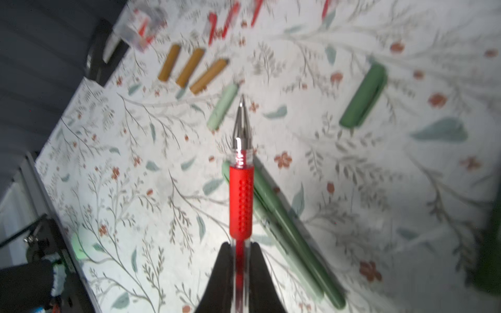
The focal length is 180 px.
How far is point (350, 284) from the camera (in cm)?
13.6
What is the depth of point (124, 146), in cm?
27.6
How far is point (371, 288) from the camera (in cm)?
13.0
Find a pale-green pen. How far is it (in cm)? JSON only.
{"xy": [263, 215], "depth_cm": 16.1}
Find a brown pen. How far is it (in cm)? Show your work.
Position in the image: (220, 64)
Endpoints: (192, 93), (225, 59)
Span in the image = sqrt((225 - 192)^2 + (93 - 59)^2) = 47 px
Physical span ≈ 5.9 cm
Distance from the camera = focal length * physical span / span in the image = 180 * 5.9 / 47 = 22.6 cm
